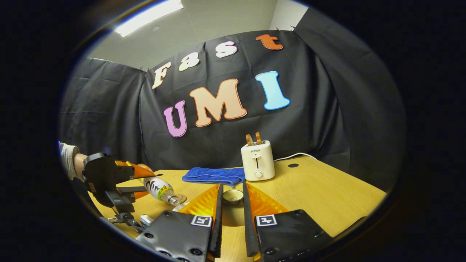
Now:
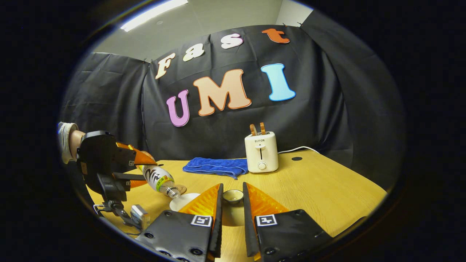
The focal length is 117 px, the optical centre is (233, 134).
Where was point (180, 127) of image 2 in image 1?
[177, 137]
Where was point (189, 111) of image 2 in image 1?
[187, 121]
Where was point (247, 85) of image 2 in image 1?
[242, 95]
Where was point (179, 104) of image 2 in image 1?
[176, 115]
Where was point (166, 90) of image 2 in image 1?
[163, 101]
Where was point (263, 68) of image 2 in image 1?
[257, 77]
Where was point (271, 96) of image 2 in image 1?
[266, 105]
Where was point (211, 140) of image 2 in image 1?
[209, 150]
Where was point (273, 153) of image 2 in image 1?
[269, 161]
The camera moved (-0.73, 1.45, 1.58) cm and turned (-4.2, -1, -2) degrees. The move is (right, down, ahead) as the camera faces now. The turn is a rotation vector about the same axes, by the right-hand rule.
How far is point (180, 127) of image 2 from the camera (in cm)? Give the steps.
Same point in image 1: (177, 137)
Lens distortion: too large to triangulate
Depth ≈ 88.7 cm
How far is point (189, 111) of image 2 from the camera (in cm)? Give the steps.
Same point in image 1: (187, 121)
Lens distortion: too large to triangulate
Depth ≈ 85.0 cm
